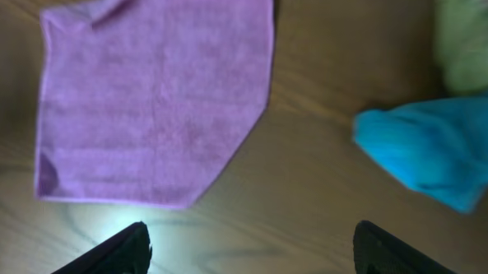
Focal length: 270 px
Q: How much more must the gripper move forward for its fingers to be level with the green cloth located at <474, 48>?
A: The green cloth located at <474, 48> is 26.5 cm ahead.
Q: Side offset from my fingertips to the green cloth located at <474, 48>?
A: Estimate: 26.8 cm right.
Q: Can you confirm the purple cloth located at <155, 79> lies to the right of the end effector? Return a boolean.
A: false
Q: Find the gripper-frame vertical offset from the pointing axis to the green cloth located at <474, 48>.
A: For the arm to point straight at the green cloth located at <474, 48>, its up/down shift in the gripper frame is 4.5 cm up.
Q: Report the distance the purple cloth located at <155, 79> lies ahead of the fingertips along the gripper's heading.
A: Around 28.8 cm to go.
